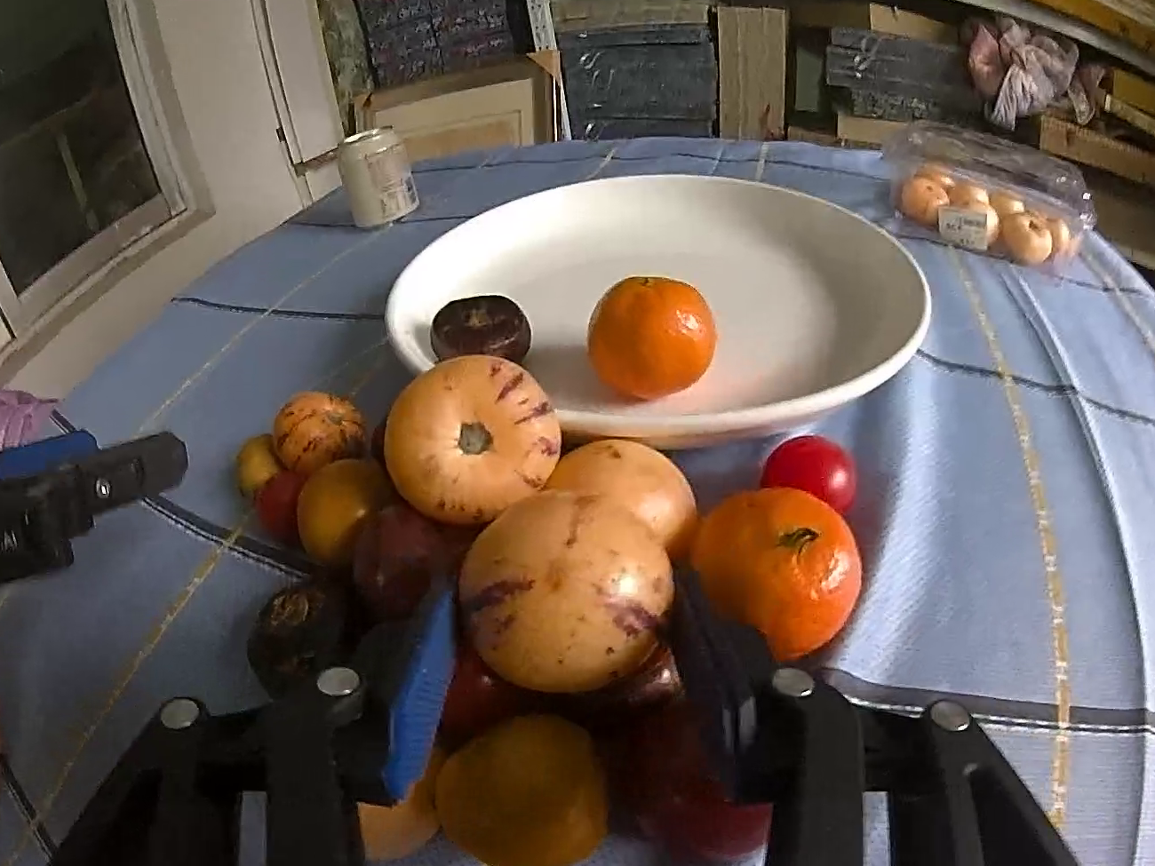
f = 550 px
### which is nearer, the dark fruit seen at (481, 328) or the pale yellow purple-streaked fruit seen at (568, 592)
pale yellow purple-streaked fruit

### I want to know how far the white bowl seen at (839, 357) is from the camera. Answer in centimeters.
21.0

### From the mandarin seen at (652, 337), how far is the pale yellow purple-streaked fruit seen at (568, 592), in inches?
4.2

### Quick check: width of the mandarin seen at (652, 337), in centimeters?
4.6

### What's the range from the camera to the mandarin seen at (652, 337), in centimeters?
18.0

